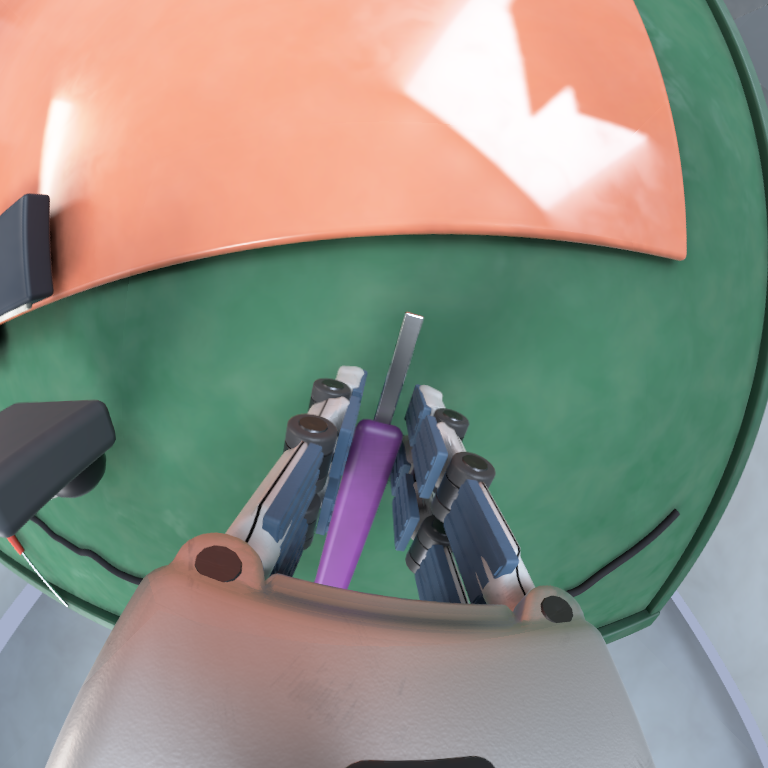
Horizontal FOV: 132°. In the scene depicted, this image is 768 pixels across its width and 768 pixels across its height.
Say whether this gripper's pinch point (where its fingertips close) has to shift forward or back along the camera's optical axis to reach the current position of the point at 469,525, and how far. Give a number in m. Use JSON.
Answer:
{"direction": "back", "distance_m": 0.065}

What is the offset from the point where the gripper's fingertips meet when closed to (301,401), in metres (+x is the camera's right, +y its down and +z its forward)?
(-0.048, -0.014, 0.052)

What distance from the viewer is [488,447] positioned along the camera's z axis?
210 mm

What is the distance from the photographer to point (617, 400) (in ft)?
0.65

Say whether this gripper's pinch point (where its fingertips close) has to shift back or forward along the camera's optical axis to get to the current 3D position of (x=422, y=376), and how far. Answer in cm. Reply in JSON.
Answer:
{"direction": "forward", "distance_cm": 4.7}

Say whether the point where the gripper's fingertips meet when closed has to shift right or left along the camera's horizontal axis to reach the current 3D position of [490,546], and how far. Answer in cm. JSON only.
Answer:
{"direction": "right", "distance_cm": 2.7}

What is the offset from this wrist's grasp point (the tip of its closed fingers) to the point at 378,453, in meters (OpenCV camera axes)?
(0.000, 0.006, 0.001)

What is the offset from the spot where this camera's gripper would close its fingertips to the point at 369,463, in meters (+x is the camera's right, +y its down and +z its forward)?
(-0.004, 0.011, 0.003)

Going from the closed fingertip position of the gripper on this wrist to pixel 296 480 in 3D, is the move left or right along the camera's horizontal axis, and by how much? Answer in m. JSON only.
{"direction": "left", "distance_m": 0.017}

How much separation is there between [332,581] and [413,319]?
161mm

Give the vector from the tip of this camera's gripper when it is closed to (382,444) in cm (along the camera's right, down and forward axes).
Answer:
(0.2, 0.2, -0.1)

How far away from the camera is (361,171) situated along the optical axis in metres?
0.14

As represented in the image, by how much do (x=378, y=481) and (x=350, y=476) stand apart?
0.01 meters

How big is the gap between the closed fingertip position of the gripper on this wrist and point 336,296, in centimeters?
8.3

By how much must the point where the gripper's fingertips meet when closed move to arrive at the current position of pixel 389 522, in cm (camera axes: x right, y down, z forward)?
(0.7, 7.7, 8.5)

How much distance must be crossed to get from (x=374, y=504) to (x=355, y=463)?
0.086 feet

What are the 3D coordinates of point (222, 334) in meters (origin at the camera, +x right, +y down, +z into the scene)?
(-0.098, -0.030, 0.185)

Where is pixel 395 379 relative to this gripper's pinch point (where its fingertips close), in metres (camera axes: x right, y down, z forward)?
(0.007, -0.027, -0.005)

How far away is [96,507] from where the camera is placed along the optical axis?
0.24m

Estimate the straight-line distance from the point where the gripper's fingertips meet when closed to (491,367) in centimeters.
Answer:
8.7
